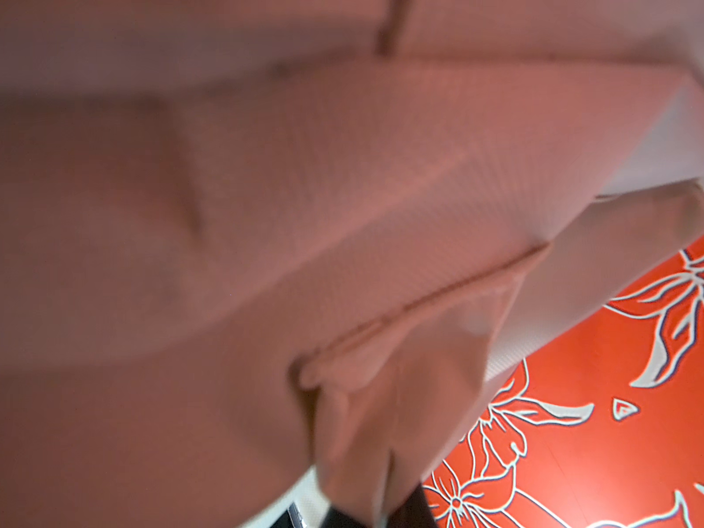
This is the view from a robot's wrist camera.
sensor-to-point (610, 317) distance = 52.2 cm.
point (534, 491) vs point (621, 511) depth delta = 9.2 cm.
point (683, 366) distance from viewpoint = 45.7 cm.
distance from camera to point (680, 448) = 45.8 cm.
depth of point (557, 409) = 57.6 cm.
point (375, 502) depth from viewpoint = 6.3 cm.
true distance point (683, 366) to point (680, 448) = 12.7 cm.
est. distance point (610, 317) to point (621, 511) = 32.4 cm.
